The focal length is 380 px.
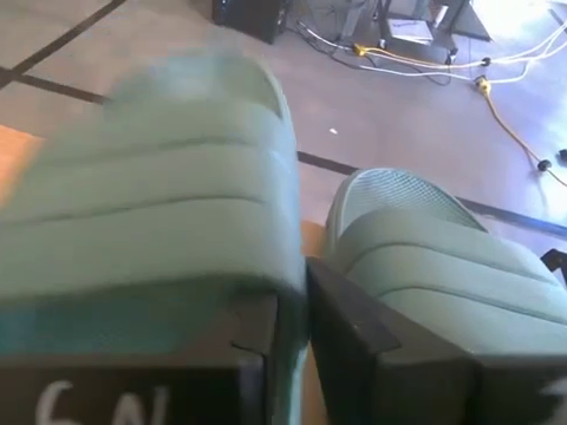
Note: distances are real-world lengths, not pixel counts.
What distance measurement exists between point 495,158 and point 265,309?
249.0 centimetres

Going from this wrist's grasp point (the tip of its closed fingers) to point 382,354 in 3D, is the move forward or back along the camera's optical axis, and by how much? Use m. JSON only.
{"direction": "back", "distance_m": 0.051}

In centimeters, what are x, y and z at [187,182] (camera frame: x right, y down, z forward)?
(-2.9, -0.9, 11.2)

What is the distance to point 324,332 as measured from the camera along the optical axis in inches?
3.37

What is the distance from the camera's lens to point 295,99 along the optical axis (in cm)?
223.3

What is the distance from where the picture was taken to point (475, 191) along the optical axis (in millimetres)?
1986

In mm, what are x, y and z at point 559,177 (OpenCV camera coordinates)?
(1542, -195, 2219)

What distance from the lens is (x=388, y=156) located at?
2.038 metres

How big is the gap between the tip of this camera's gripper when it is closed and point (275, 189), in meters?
0.026

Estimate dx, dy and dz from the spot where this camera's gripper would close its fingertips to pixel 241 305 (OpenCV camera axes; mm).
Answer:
(-12, -1, -37)

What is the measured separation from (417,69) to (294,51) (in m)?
0.905

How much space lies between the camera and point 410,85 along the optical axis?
2.622 metres

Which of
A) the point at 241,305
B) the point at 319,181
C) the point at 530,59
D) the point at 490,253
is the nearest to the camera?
the point at 241,305

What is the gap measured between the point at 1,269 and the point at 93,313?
32 millimetres

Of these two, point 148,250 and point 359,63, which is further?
point 359,63

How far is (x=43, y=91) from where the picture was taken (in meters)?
1.856

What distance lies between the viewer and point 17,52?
202.0cm

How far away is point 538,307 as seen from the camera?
132 mm

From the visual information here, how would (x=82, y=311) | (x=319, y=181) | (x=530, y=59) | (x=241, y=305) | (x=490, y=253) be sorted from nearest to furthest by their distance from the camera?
(x=241, y=305) < (x=82, y=311) < (x=490, y=253) < (x=319, y=181) < (x=530, y=59)

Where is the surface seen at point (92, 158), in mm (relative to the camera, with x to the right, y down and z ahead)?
(-66, -19, 129)

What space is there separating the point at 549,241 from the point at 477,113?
103.3 cm

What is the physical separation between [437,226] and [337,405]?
0.321ft

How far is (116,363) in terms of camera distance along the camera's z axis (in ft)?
0.111

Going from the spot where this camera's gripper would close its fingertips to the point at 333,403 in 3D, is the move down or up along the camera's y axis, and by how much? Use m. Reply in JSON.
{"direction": "down", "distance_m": 0.024}

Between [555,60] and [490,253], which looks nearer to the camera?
[490,253]

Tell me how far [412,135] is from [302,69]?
0.821 meters

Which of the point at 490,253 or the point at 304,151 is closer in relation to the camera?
the point at 490,253
